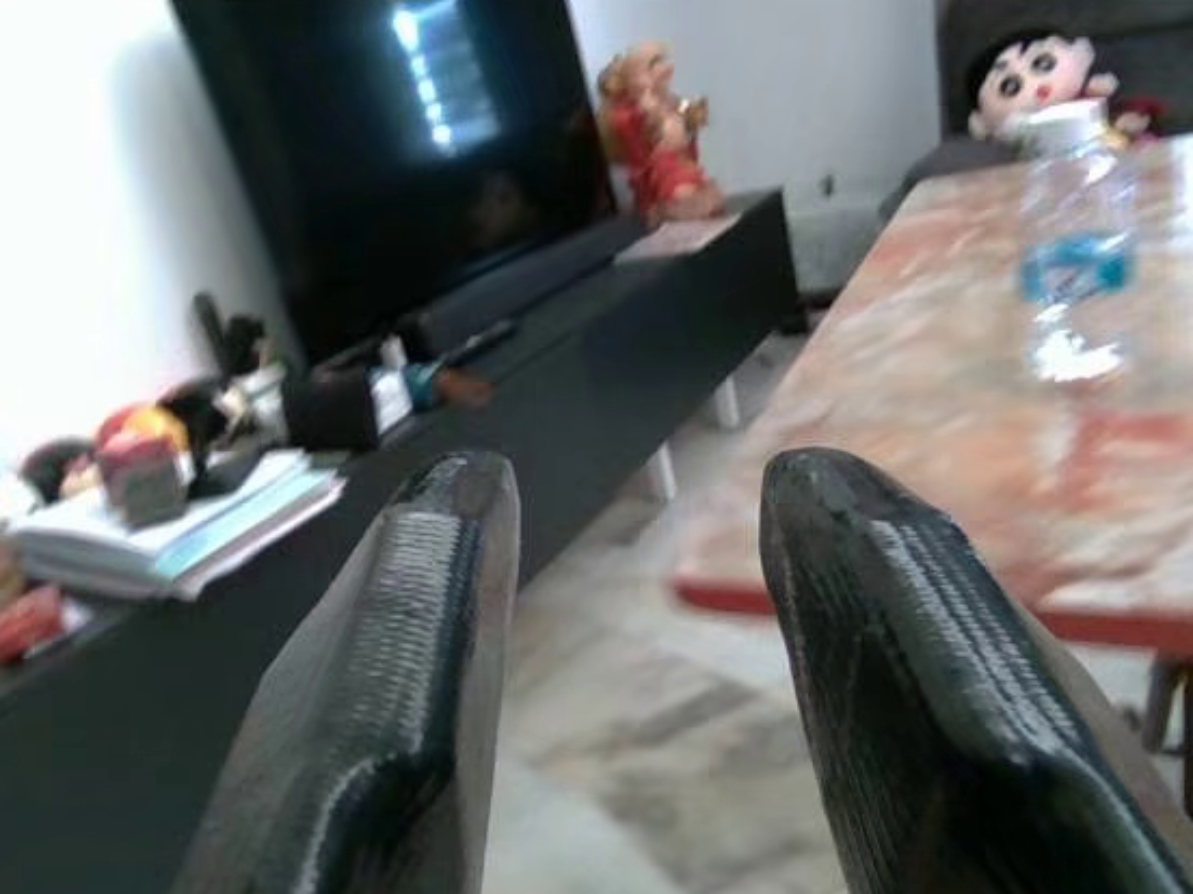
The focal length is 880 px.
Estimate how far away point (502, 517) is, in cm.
8.5
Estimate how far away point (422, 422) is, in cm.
116.1
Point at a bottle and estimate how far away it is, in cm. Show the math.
Position in the image: (1077, 201)
Edge pixels: (1077, 102), (1077, 381)
Span in pixels = 381 − 102 = 279 px
True span ≈ 14.0 cm
Distance from the camera = focal length × true span / span in pixels = 880 × 14.0 / 279 = 44.2 cm
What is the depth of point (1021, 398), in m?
0.450
